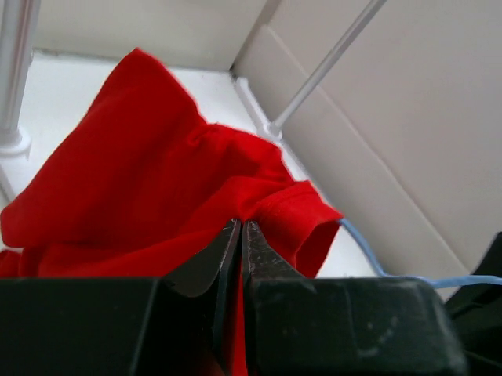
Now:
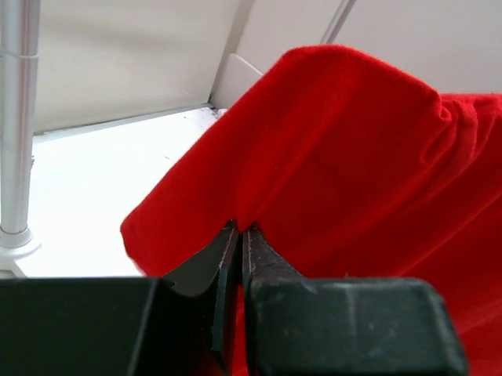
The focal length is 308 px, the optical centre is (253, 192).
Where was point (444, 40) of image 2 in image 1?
[479, 50]
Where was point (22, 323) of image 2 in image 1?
on the gripper
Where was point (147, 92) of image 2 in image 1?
[171, 41]
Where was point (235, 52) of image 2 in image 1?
[268, 23]
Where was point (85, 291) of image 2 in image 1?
on the gripper
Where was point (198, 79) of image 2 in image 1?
[225, 43]
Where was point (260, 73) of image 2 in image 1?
[289, 53]
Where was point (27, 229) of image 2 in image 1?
[16, 130]
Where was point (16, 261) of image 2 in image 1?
[1, 162]
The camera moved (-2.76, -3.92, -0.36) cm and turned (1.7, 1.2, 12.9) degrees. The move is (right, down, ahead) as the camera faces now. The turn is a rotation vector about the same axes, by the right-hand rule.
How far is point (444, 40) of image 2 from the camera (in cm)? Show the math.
Same point in image 1: (479, 50)
Lens distortion: small
Corrected for the turn = (479, 50) rotated by (-1.7, -1.2, -12.9) degrees = (431, 18)
Parallax in y = 18 - 40 = -22 px
Pixels from centre = 18 - 192 = -174 px
Depth = (focal length × move down - pixels from centre × move ahead) / parallax = (308 × (-3.92) - (-174) × (-0.36)) / (-22) = (-1207.36 - 62.64) / (-22) = -1270 / (-22) = 57.7 cm
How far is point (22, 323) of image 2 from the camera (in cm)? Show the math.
Same point in image 1: it moves with the camera, so can't triangulate
Estimated depth ≈ 3.1 cm
